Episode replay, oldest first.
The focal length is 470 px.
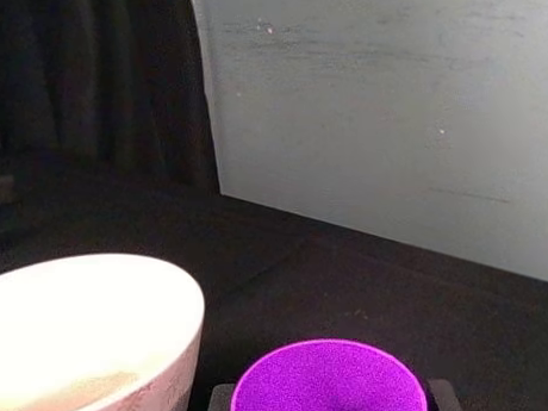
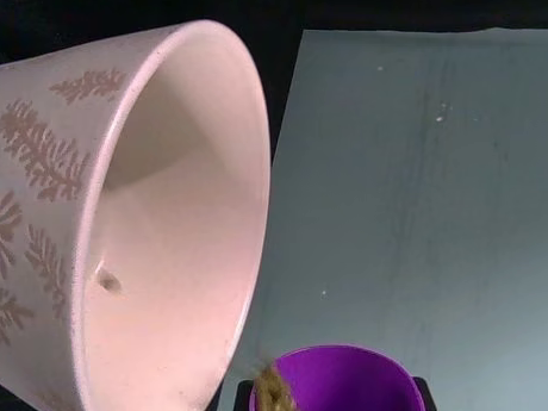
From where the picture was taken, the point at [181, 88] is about 174 millimetres away.
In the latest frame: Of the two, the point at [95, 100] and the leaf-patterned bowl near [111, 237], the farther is the leaf-patterned bowl near [111, 237].
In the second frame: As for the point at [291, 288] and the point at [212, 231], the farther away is the point at [291, 288].
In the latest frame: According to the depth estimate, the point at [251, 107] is 189 millimetres from the camera.
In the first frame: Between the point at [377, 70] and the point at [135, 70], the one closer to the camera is the point at [377, 70].
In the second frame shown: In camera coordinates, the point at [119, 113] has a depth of 100 millimetres.
